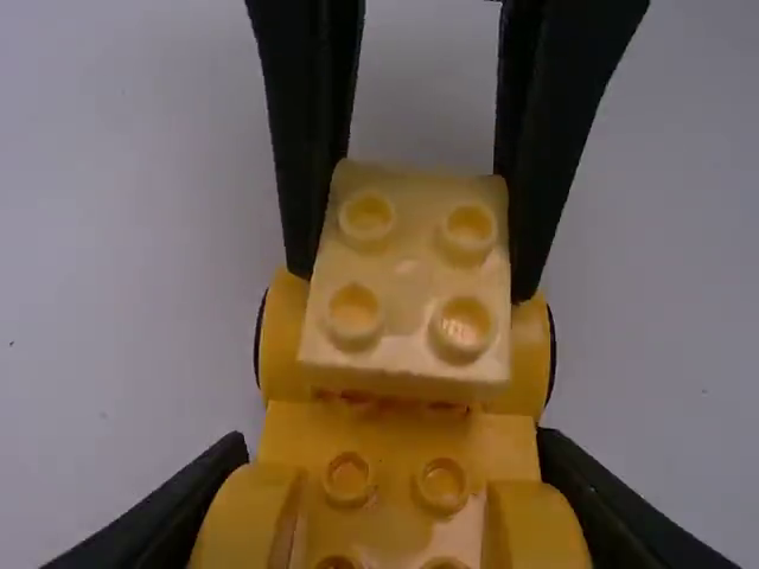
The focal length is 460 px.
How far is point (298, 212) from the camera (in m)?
0.076
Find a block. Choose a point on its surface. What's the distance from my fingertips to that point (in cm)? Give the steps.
Where the fingertips would meet: at (392, 457), depth ≈ 9.5 cm
Block: at (407, 319), depth ≈ 7.2 cm
Forward = object depth - fingertip depth = 7.2 - 9.5 = -2.3 cm
Right of the fingertips ≈ 0.2 cm
Down from the fingertips ≈ -3.0 cm
Distance = sqrt(forward^2 + right^2 + down^2) = sqrt((-2.3)^2 + 0.2^2 + (-3.0)^2) = 3.8 cm
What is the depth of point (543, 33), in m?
0.064
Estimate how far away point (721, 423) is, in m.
0.114
